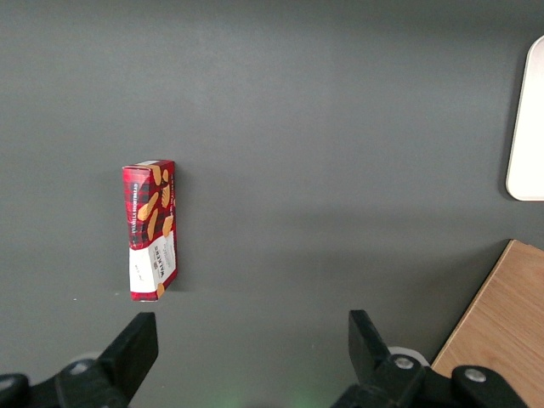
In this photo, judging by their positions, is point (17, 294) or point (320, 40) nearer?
point (320, 40)

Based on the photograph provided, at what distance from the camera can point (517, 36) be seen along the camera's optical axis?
19.48 inches

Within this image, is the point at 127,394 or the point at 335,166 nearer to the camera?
the point at 127,394

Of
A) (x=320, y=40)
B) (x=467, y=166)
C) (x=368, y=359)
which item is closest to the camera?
(x=368, y=359)

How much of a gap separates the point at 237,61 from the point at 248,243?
0.290m

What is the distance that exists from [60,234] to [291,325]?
0.431 m

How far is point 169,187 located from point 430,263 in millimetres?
461

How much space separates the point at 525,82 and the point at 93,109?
0.669 metres

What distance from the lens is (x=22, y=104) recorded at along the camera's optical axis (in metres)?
0.503

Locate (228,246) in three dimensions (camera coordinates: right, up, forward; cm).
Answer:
(-7.9, -6.6, 56.6)

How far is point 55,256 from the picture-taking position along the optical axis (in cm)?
55.9

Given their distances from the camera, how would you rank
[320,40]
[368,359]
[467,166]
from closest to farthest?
[368,359], [320,40], [467,166]

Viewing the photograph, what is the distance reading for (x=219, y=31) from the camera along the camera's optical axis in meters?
0.485

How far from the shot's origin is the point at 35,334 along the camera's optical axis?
59.5 cm

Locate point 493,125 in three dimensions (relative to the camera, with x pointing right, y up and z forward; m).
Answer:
(0.351, 0.133, 0.525)

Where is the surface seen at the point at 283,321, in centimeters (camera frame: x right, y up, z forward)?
(1.7, -20.8, 60.4)

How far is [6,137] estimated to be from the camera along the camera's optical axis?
0.503 meters

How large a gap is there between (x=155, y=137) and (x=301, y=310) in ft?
1.275

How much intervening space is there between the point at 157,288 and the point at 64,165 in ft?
0.813

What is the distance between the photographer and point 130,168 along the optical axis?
477 millimetres

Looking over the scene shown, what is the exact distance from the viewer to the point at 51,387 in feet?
0.309

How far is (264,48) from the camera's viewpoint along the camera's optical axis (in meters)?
0.491
